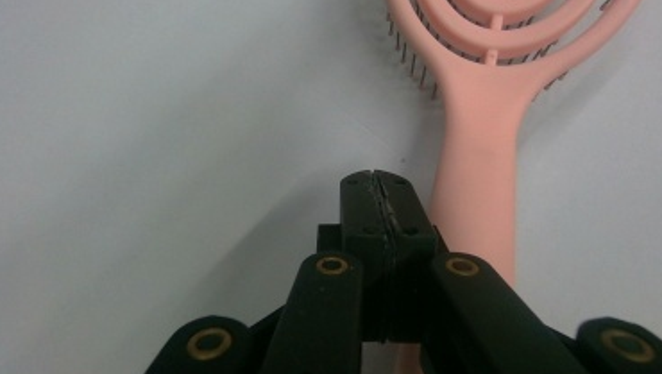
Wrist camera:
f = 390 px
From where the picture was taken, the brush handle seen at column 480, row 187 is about 10.2 cm away.
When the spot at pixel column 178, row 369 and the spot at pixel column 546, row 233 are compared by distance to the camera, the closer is the spot at pixel column 178, row 369.
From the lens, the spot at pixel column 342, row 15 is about 14.3 cm away.
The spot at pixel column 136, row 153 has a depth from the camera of 13.9 cm.
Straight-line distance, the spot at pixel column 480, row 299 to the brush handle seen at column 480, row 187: 4.6 cm.
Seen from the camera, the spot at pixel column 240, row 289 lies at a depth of 12.9 cm.
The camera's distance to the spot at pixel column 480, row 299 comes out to 6.2 cm.
